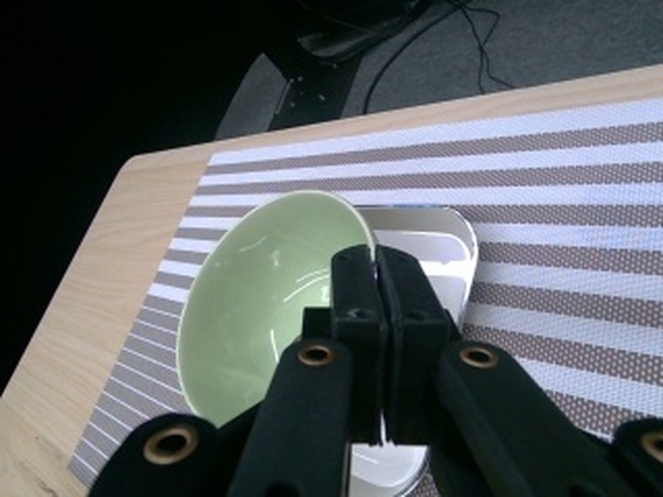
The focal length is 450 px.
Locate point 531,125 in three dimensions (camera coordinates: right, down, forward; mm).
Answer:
(110, -68, 249)

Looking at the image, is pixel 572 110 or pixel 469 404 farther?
pixel 572 110

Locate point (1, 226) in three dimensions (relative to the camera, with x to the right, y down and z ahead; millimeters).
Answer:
(-738, -49, 983)

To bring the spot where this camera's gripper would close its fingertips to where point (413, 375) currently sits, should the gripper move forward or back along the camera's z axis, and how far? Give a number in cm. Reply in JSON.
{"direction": "back", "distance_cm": 3.3}

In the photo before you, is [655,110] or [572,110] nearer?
[655,110]

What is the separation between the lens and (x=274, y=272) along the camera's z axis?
0.263 m

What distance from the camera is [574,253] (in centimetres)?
20.7

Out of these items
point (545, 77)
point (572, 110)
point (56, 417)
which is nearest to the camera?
point (572, 110)

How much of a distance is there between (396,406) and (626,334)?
14.8 centimetres

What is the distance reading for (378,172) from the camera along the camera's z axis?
299 mm

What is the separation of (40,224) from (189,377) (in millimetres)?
1040

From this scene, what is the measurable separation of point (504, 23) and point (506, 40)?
71 millimetres

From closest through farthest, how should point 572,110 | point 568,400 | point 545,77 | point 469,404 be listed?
point 469,404 < point 568,400 < point 572,110 < point 545,77

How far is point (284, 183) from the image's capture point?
0.350m

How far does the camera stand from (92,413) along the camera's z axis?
368 mm

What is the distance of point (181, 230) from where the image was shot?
0.409m

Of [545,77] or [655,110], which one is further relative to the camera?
[545,77]

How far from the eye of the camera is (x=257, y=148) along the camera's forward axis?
0.394 metres

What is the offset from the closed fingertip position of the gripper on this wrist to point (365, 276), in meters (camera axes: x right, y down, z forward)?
(0.000, -0.003, -0.015)

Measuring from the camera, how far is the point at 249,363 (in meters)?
0.249

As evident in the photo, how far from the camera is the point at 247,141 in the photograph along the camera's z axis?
1.342 ft

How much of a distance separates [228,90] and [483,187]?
4.793ft

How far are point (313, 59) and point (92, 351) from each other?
1428mm

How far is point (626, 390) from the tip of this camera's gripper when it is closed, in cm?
13.2

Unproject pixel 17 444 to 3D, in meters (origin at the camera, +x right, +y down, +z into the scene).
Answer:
(-0.298, 0.186, 0.417)

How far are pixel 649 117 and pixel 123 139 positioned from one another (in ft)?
4.130

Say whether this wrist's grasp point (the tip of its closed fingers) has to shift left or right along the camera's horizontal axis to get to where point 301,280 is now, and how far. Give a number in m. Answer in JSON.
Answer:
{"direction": "left", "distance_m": 0.025}
